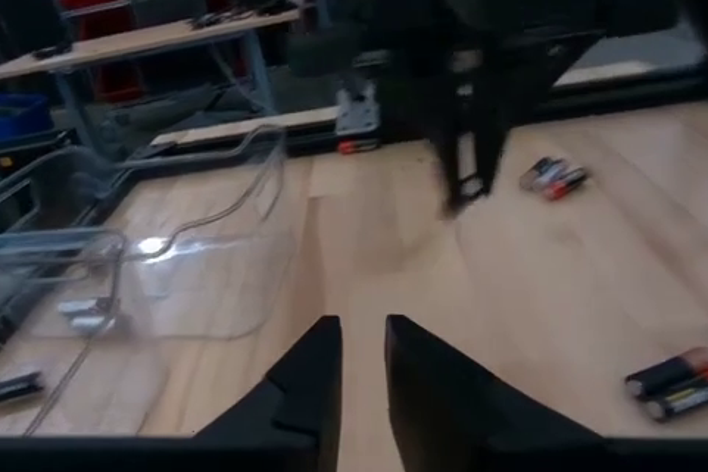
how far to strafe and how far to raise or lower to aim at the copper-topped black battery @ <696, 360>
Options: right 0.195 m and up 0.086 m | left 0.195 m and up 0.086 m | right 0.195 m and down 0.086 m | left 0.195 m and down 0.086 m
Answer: right 0.195 m and down 0.086 m
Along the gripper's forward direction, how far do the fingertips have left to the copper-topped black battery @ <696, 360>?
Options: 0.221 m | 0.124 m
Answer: 0.124 m
